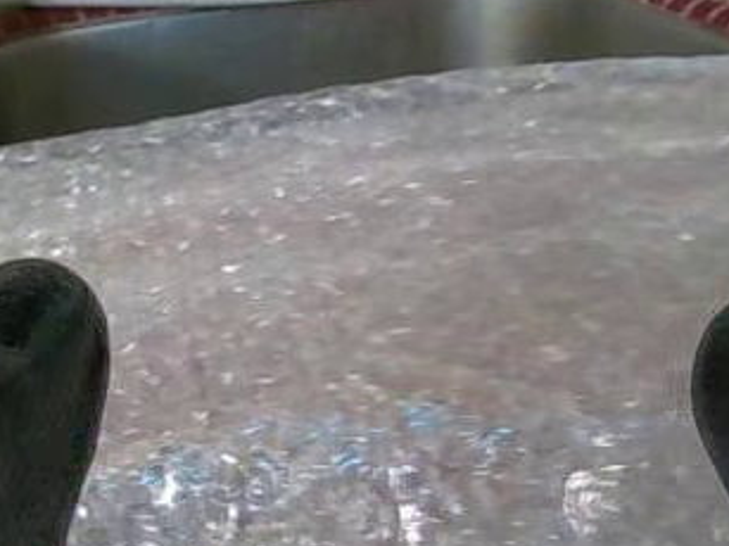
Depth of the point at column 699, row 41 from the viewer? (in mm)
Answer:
around 534 mm
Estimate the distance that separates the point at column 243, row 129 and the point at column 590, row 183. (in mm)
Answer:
around 114 mm
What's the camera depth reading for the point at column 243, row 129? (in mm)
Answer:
around 310 mm
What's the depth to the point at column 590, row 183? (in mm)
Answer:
around 264 mm
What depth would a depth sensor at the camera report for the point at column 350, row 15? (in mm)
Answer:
around 661 mm
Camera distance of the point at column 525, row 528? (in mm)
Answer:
around 191 mm
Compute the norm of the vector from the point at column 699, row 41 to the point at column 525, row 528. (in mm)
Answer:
around 418 mm
